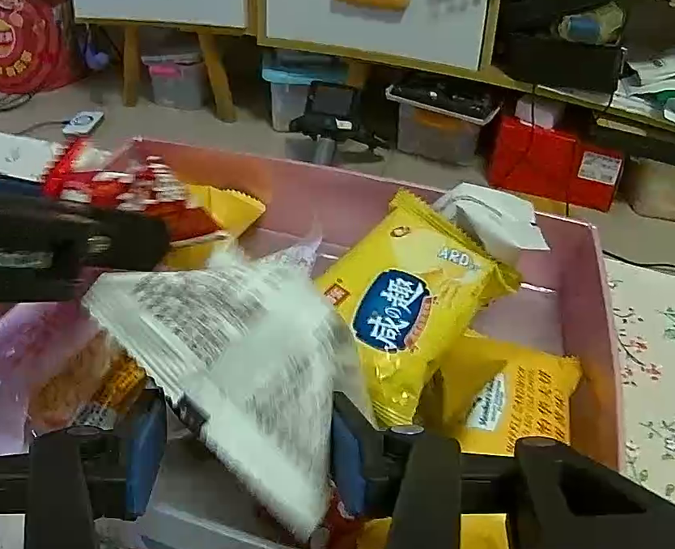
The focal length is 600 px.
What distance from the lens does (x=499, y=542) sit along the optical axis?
15.8 cm

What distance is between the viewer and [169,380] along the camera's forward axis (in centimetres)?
11.3

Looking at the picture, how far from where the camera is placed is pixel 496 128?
977mm

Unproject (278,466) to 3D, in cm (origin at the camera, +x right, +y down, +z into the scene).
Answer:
(-1.1, 3.9, 11.8)

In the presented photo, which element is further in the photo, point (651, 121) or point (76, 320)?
point (651, 121)

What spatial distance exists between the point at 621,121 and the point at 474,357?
32.70 inches

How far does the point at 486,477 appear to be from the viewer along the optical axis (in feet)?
0.296

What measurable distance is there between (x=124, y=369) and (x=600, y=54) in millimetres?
854

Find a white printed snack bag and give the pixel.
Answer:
(234, 360)

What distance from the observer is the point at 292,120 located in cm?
101.6

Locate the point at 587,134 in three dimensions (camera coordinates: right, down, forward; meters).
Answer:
(0.419, -0.224, 0.916)

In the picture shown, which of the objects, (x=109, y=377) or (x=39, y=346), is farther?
(x=109, y=377)

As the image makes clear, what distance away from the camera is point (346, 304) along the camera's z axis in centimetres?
20.9

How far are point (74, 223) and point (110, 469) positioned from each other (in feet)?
0.171

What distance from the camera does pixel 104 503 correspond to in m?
0.084

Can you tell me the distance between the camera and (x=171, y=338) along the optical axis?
11.7cm

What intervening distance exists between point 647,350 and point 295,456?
234mm

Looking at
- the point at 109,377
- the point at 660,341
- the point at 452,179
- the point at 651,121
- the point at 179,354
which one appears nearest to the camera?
the point at 179,354

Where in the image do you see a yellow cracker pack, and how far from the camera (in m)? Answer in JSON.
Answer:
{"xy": [409, 312], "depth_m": 0.206}
